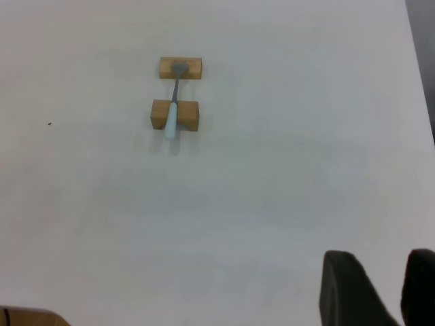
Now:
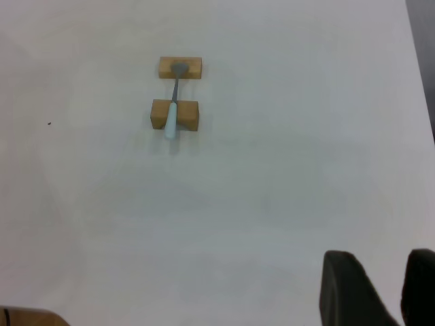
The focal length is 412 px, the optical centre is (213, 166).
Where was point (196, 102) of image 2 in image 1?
[197, 103]
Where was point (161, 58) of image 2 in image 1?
[161, 58]
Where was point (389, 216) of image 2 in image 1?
[389, 217]
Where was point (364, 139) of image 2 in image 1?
[364, 139]
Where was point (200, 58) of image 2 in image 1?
[200, 59]
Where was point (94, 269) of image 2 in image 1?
[94, 269]
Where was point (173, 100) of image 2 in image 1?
[173, 101]
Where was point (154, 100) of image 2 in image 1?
[154, 101]
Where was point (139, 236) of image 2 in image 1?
[139, 236]
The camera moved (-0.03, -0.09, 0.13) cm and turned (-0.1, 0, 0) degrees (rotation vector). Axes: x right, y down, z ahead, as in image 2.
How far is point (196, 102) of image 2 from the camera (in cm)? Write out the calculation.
Same point in image 1: (197, 103)
Lens distortion: small
Without the rotation = (197, 103) rotated by (0.1, 0, 0) degrees = (197, 102)
Disparity in x = 197 - 196 = 1 px, too small to triangulate
Estimated depth: about 54.6 cm
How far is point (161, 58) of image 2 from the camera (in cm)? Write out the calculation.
Same point in image 1: (161, 58)
Lens distortion: small
Without the rotation = (161, 58) rotated by (0.1, 0, 0) degrees = (161, 57)
Disparity in y = 57 - 58 = -1 px, too small to triangulate
Estimated depth: about 60.5 cm
